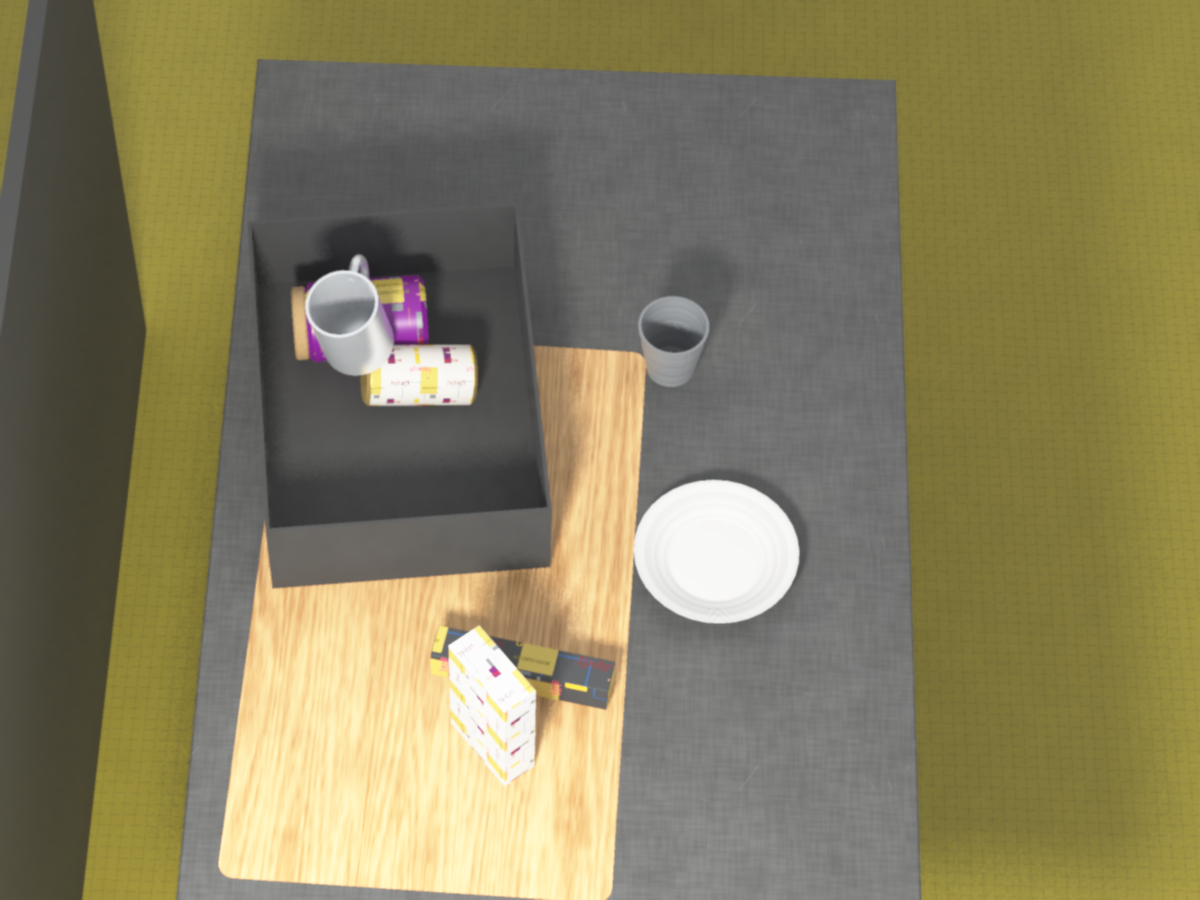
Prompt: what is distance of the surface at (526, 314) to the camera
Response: 3.64 m

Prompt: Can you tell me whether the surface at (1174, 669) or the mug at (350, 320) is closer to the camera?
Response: The mug at (350, 320)

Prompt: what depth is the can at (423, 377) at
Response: 3.65 m

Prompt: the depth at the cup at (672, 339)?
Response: 3.75 m

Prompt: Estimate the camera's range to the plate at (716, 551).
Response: 3.62 m

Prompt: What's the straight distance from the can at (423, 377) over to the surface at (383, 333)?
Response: 0.08 m

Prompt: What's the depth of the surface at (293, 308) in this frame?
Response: 3.67 m

